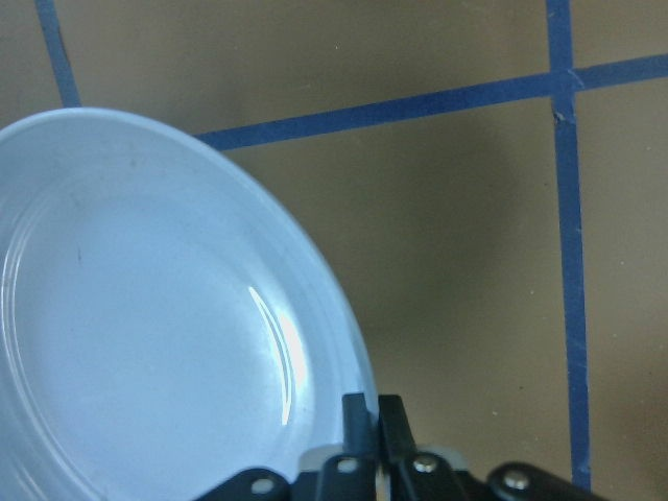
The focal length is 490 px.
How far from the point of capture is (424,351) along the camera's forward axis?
256mm

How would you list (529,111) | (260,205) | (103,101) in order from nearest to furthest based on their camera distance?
(260,205)
(529,111)
(103,101)

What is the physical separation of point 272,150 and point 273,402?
121mm

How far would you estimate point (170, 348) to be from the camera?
0.194 meters

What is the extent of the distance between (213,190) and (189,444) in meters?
0.107

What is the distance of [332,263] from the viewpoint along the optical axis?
25.1cm

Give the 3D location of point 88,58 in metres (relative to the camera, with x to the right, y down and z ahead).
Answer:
(-0.124, -0.096, 0.243)

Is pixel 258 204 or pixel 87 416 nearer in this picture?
pixel 258 204

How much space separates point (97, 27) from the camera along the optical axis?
23.8 centimetres

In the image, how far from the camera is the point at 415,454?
4.63 inches

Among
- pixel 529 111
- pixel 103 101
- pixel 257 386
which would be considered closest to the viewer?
pixel 257 386

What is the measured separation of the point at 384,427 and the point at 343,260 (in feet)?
0.408

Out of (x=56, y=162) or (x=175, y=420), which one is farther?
(x=175, y=420)

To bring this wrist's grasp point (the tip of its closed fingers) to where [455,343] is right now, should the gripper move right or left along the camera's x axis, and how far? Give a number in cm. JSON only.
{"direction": "right", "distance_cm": 5.1}

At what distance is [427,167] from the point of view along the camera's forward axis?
0.235 meters

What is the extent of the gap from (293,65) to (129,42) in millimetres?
83

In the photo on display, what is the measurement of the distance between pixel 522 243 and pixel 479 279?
0.027m

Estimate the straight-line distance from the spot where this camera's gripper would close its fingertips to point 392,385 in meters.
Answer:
0.105

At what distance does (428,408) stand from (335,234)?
108 mm

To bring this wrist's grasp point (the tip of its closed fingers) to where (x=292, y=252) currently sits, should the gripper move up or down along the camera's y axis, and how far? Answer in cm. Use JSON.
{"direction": "up", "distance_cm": 5.7}

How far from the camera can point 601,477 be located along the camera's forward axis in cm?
26.3

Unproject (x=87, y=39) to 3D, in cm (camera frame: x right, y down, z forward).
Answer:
(-12.4, -10.5, 24.0)

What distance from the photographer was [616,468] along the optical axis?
26.0cm

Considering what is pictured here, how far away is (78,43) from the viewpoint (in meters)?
0.241

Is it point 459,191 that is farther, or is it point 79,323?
point 459,191

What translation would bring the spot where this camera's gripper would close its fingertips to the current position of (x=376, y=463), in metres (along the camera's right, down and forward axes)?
(-0.001, 0.000, -0.029)

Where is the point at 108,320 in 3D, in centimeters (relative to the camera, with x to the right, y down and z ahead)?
(-9.2, 2.9, 19.6)
